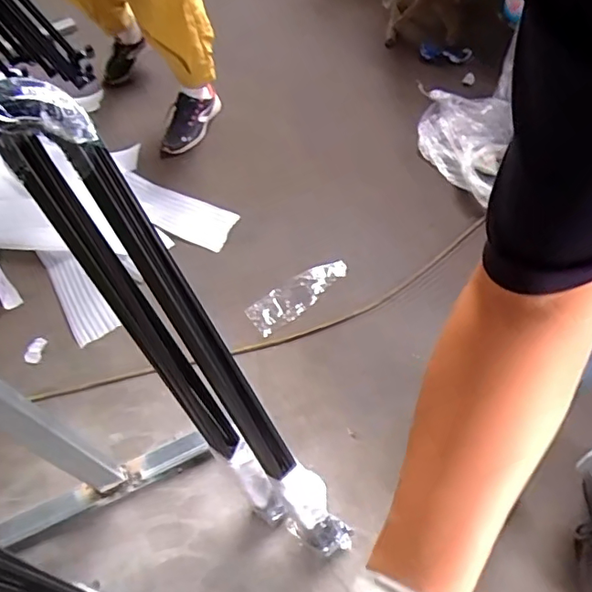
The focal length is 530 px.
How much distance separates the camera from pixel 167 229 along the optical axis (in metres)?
1.467

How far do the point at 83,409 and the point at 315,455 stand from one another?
51.8cm

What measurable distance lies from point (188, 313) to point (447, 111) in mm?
1238

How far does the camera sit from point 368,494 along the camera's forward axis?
100.8 cm

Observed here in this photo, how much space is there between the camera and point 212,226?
57.71 inches

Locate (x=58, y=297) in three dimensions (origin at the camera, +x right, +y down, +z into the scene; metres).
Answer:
(-0.594, 0.003, 1.331)

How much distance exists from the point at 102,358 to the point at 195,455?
0.338 metres

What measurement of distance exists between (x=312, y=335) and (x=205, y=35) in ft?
3.079

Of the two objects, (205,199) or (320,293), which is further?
(205,199)

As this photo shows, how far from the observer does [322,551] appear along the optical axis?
37.27 inches

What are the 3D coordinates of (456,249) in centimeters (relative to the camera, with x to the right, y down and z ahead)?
(39.3, -11.3, 130.9)

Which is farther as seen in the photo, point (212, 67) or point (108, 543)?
point (212, 67)

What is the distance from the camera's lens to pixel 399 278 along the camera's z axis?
1286 mm

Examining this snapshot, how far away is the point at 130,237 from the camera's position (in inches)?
20.41

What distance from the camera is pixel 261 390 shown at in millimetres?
1145

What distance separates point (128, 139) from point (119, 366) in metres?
1.116

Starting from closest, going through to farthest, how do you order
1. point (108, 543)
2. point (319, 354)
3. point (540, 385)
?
point (540, 385) → point (108, 543) → point (319, 354)

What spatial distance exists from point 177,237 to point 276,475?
2.767 feet

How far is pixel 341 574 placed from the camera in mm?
944

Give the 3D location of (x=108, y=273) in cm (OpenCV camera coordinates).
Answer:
(-20.4, -2.4, 58.0)

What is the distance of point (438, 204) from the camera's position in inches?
56.58

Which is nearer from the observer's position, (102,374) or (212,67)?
(102,374)

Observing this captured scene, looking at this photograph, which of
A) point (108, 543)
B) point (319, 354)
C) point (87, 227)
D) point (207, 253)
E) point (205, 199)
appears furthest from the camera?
point (205, 199)
